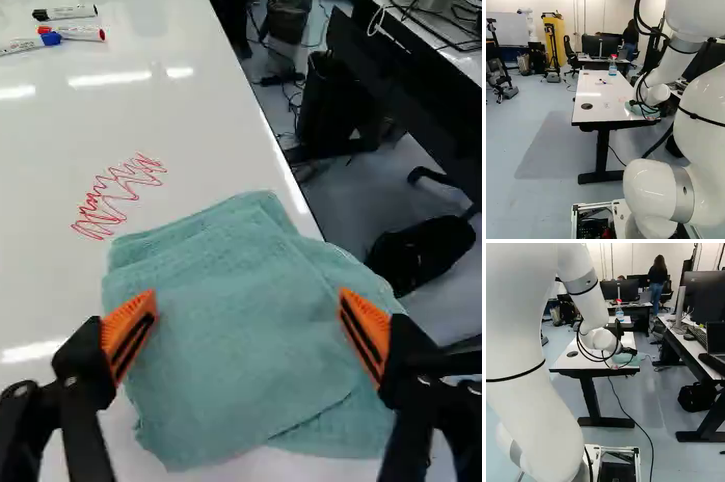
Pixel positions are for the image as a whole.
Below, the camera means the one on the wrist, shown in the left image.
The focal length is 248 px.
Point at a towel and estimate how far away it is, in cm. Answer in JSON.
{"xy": [235, 372], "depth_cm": 16.1}
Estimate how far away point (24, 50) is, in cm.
39.9
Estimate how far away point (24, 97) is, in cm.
33.6
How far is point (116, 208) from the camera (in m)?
0.256
